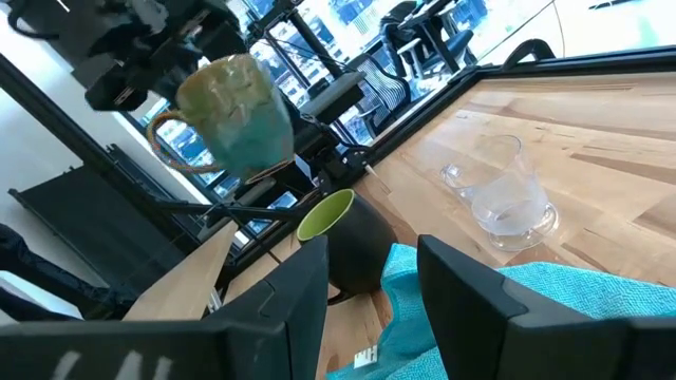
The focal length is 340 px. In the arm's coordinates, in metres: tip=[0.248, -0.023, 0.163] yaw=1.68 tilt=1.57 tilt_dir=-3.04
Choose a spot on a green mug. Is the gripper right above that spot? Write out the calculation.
Green mug: pixel (228, 98)
Going straight down, the gripper lands: below the image
Offset right in the image ~ -0.087 m
Offset up in the image ~ 0.256 m
Image right, in the arm's axes = (cos(yaw), sin(yaw)) = (cos(1.68), sin(1.68)) = (-0.109, 0.994)
Image up, in the arm's axes = (-sin(yaw), cos(yaw)) = (-0.994, -0.109)
Move = offset right * image right + offset up * image up = -0.087 * (-0.109, 0.994) + 0.256 * (-0.994, -0.109) = (-0.245, -0.114) m
Target = tip + move = (0.248, -0.023) + (-0.245, -0.114) = (0.003, -0.137) m
Distance to move = sqrt((-0.245)**2 + (-0.114)**2) = 0.270 m
Lined up (within 0.02 m)? 0.270 >= 0.02, so no
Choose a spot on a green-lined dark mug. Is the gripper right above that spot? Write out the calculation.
Green-lined dark mug: pixel (343, 217)
Going straight down, the gripper lands: below the image
Offset right in the image ~ -0.069 m
Offset up in the image ~ 0.238 m
Image right, in the arm's axes = (cos(yaw), sin(yaw)) = (cos(1.68), sin(1.68)) = (-0.109, 0.994)
Image up, in the arm's axes = (-sin(yaw), cos(yaw)) = (-0.994, -0.109)
Move = offset right * image right + offset up * image up = -0.069 * (-0.109, 0.994) + 0.238 * (-0.994, -0.109) = (-0.229, -0.095) m
Target = tip + move = (0.248, -0.023) + (-0.229, -0.095) = (0.019, -0.118) m
Distance to move = sqrt((-0.229)**2 + (-0.095)**2) = 0.248 m
Lined up (within 0.02 m)? 0.248 >= 0.02, so no
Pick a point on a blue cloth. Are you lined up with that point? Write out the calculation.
Blue cloth: pixel (606, 296)
Going straight down, the gripper lands: below the image
Offset right in the image ~ 0.073 m
Offset up in the image ~ 0.078 m
Image right, in the arm's axes = (cos(yaw), sin(yaw)) = (cos(1.68), sin(1.68)) = (-0.109, 0.994)
Image up, in the arm's axes = (-sin(yaw), cos(yaw)) = (-0.994, -0.109)
Move = offset right * image right + offset up * image up = 0.073 * (-0.109, 0.994) + 0.078 * (-0.994, -0.109) = (-0.085, 0.064) m
Target = tip + move = (0.248, -0.023) + (-0.085, 0.064) = (0.163, 0.041) m
Distance to move = sqrt((-0.085)**2 + 0.064**2) = 0.106 m
Lined up (within 0.02 m)? 0.106 >= 0.02, so no
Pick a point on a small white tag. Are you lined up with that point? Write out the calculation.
Small white tag: pixel (367, 357)
Going straight down, the gripper lands: below the image
Offset right in the image ~ -0.115 m
Offset up in the image ~ 0.151 m
Image right, in the arm's axes = (cos(yaw), sin(yaw)) = (cos(1.68), sin(1.68)) = (-0.109, 0.994)
Image up, in the arm's axes = (-sin(yaw), cos(yaw)) = (-0.994, -0.109)
Move = offset right * image right + offset up * image up = -0.115 * (-0.109, 0.994) + 0.151 * (-0.994, -0.109) = (-0.138, -0.131) m
Target = tip + move = (0.248, -0.023) + (-0.138, -0.131) = (0.110, -0.154) m
Distance to move = sqrt((-0.138)**2 + (-0.131)**2) = 0.190 m
Lined up (within 0.02 m)? 0.190 >= 0.02, so no
